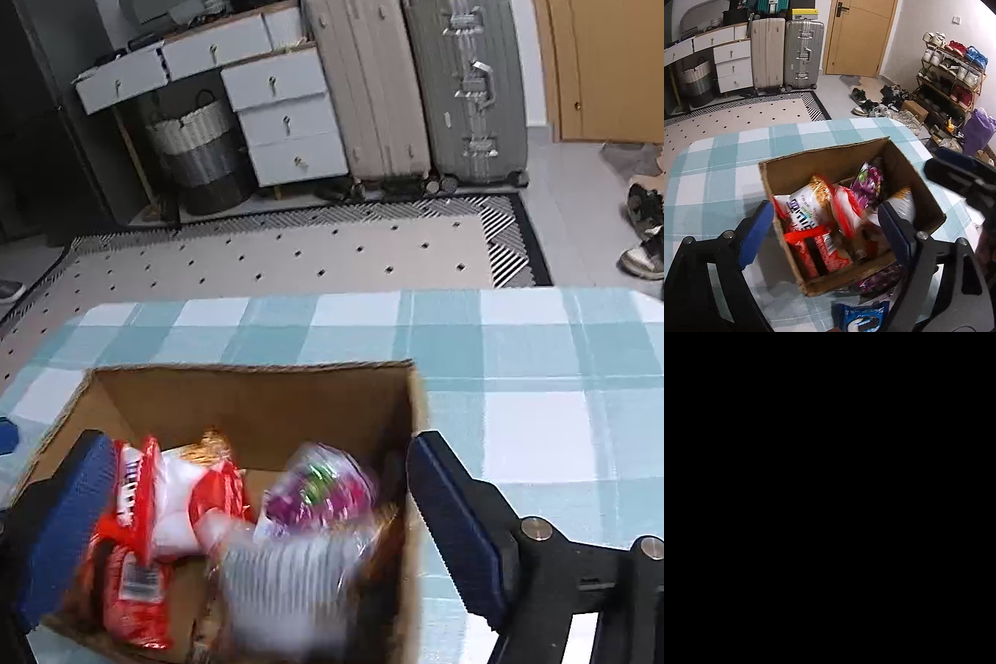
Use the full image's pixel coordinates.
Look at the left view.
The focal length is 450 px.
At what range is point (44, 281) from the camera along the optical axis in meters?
1.660

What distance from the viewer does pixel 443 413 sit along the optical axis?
298 mm

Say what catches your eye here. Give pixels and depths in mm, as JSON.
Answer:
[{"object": "open cardboard box", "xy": [264, 395], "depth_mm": 230}, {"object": "white barcode bag", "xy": [285, 578], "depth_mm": 158}]

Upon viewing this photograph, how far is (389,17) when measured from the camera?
3.695 ft

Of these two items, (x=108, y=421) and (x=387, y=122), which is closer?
(x=108, y=421)

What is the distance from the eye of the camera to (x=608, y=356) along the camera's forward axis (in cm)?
29.7

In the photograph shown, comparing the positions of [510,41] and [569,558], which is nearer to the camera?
[569,558]

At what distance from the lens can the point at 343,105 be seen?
1.360 meters

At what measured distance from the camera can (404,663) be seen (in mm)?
107

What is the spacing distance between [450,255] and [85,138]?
1497mm

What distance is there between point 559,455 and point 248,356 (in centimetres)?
25.7

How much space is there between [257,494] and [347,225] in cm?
124.6

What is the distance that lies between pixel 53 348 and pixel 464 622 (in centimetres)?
48.9

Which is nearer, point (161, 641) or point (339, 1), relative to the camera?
point (161, 641)

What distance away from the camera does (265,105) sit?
1403 mm

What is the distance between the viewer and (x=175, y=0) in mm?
1430

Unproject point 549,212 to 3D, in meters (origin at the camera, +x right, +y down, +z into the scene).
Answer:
(0.703, -0.368, 1.286)

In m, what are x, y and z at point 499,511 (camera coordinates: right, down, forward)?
(0.035, 0.036, 0.082)
